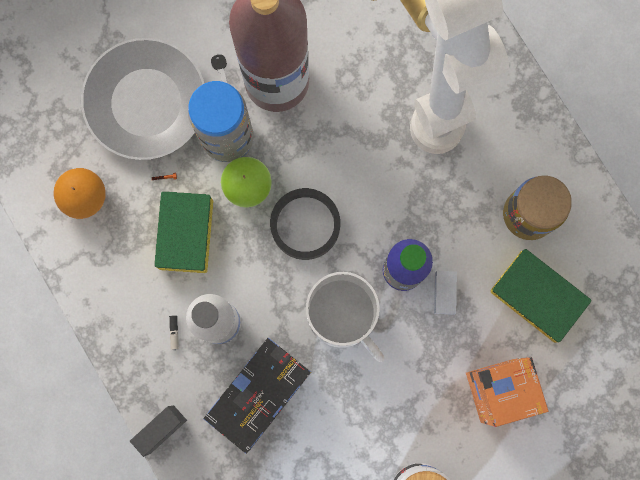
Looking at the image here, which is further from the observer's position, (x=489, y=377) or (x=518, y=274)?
(x=518, y=274)

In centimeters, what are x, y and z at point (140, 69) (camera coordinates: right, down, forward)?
(-24.3, -23.0, 139.4)

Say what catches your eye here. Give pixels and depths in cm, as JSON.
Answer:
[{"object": "bottle", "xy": [213, 319], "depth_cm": 117.5}]

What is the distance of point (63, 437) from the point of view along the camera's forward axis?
2197 millimetres

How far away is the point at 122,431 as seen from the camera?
7.212 ft

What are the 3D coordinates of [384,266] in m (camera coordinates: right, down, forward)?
(0.083, 0.034, 1.321)

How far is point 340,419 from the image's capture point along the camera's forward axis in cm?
133.6

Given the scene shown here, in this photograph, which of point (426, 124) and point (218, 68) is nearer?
point (426, 124)

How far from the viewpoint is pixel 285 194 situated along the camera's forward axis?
4.433 feet

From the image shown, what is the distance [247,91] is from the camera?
1.370 metres

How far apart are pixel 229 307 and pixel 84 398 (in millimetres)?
1088

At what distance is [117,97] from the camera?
1.389 meters

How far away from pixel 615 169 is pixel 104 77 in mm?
1295

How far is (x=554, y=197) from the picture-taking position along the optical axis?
127.1 centimetres

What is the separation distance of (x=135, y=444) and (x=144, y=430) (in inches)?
0.79

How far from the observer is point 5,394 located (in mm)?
2209

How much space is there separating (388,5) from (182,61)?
0.954ft
